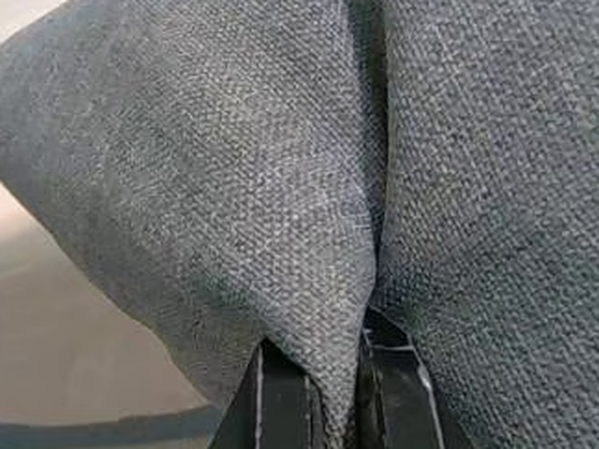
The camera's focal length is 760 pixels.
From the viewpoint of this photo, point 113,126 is 0.122m away.
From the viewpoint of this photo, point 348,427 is 0.086m away.
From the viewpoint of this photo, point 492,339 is 0.090m away.
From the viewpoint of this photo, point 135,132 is 0.118m away.
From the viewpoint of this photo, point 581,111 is 0.090m away.
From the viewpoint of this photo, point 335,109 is 0.105m away.
